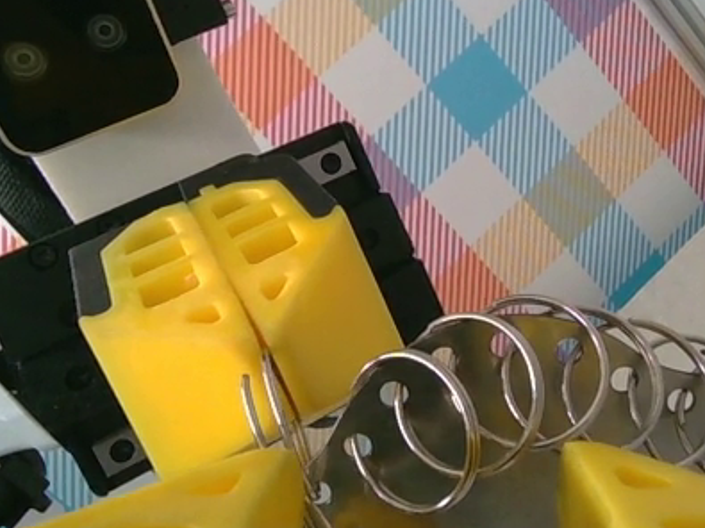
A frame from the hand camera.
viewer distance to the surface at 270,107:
30.4 inches.
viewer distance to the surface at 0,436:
13.6 inches.
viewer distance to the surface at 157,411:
4.7 inches.
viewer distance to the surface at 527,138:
32.0 inches.
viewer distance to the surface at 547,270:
33.1 inches.
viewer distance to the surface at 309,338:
4.4 inches.
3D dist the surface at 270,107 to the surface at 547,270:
14.9 inches.
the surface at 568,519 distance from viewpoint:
3.5 inches.
